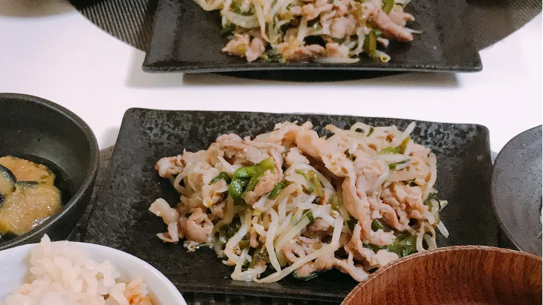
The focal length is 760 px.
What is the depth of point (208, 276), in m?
0.423
